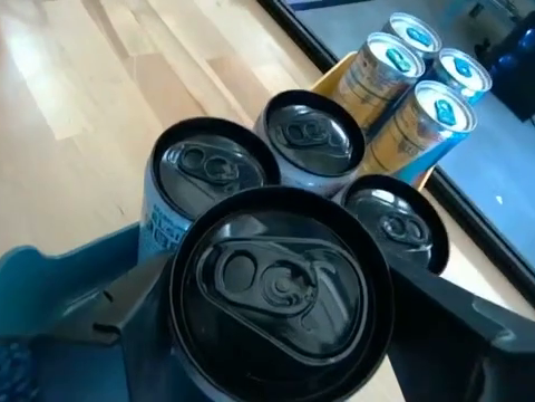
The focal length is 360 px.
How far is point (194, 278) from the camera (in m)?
0.086
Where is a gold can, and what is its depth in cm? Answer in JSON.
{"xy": [386, 68], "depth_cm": 27.8}
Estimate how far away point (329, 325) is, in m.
0.082
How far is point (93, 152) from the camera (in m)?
0.320
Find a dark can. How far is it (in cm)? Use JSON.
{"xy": [392, 210], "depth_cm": 16.9}
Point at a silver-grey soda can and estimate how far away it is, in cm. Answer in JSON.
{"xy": [212, 161], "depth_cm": 15.3}
